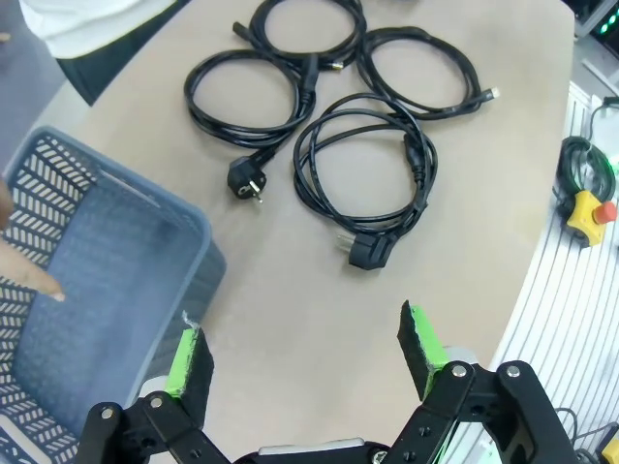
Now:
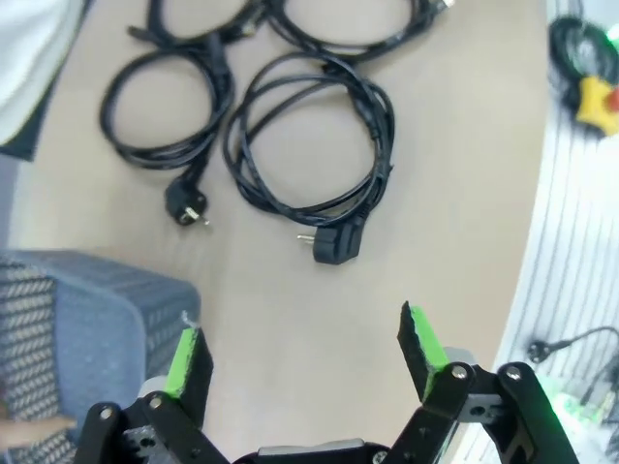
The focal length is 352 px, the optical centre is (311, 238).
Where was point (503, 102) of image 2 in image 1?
[518, 184]
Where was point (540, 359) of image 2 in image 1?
hidden
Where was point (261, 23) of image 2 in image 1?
[347, 64]
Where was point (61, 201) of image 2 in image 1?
[113, 141]
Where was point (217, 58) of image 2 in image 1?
[312, 76]
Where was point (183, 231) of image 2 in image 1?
[232, 204]
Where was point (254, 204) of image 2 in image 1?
[304, 202]
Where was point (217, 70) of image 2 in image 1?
[308, 85]
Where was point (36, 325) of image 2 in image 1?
[39, 242]
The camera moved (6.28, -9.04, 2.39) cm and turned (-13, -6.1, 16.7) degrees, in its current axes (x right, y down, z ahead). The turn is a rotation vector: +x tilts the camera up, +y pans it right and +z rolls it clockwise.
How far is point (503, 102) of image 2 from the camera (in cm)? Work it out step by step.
Match in image 1: (518, 184)
Lens distortion: too large to triangulate
Depth ≈ 30.9 cm
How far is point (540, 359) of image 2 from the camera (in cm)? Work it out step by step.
Match in image 1: hidden, so can't triangulate
Depth ≈ 41.3 cm
